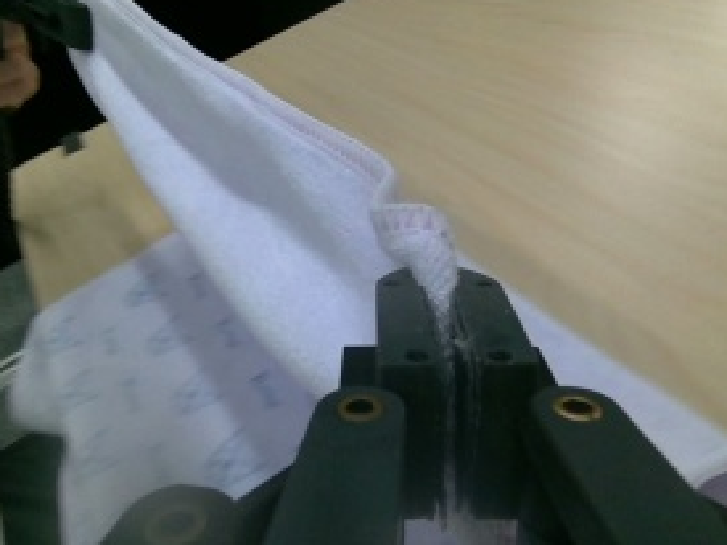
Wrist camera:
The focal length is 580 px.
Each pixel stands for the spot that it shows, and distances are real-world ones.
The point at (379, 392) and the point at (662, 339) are 0.240 m apart.
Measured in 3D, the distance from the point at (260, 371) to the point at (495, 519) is 0.233 m.
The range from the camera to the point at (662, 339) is 0.267 m.
